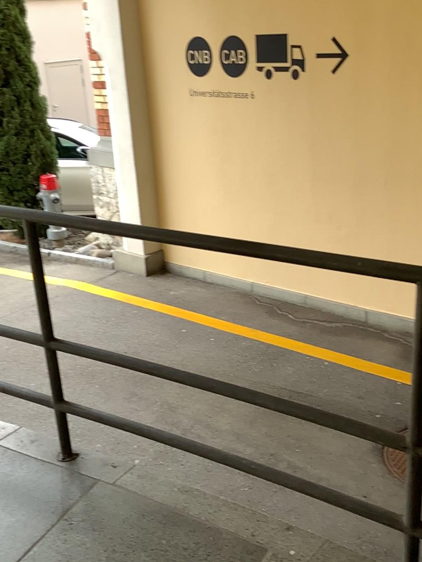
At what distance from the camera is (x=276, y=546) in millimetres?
2163

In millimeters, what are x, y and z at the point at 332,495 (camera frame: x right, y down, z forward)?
(321, 567, 1917)

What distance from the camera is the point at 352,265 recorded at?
6.18 ft

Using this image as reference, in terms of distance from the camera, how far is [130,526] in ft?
7.54

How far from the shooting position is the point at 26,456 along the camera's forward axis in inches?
107

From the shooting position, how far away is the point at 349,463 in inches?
163

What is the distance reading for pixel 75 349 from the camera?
2457mm

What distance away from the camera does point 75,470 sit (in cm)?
263

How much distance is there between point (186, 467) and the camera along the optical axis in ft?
10.4

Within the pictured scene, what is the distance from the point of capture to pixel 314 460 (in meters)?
4.17
